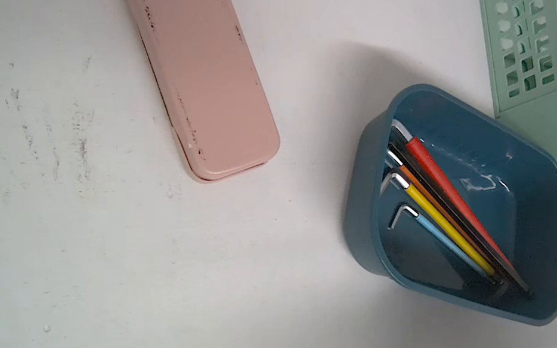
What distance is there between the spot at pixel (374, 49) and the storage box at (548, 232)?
10.1 inches
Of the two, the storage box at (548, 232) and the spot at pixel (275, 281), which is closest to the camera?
the spot at pixel (275, 281)
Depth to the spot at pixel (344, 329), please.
13.4 inches
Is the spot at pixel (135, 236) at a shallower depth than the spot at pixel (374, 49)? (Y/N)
Y
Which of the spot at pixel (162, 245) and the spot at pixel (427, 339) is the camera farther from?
the spot at pixel (427, 339)
